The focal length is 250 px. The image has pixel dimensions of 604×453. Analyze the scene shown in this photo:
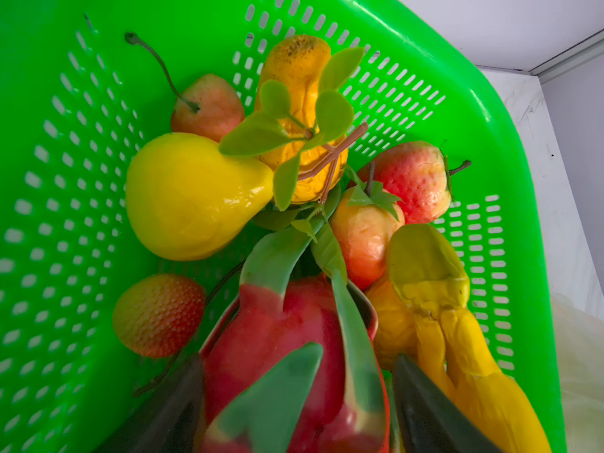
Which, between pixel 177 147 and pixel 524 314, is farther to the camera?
pixel 524 314

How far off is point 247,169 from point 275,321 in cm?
6.2

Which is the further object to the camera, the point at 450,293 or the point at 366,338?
the point at 450,293

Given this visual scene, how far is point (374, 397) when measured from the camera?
83 mm

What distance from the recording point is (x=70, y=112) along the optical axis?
0.255ft

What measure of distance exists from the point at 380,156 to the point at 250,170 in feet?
0.356

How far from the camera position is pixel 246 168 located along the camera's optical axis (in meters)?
0.115

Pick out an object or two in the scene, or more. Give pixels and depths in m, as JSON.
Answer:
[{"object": "pink dragon fruit", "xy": [278, 325], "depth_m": 0.098}]

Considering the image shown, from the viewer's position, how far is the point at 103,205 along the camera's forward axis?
4.21 inches

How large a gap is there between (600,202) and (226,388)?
2.449 feet

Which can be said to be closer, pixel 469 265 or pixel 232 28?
pixel 232 28

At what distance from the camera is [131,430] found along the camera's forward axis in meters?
0.062

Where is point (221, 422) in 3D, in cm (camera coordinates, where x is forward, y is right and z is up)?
(6.9, -2.2, -4.9)

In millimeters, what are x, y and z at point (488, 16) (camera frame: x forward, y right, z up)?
(296, 218, 230)

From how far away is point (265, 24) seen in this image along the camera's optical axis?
12.6cm

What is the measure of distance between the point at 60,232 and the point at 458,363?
0.170m

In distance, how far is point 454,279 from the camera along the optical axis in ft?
0.402

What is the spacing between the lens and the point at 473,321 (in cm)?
12.3
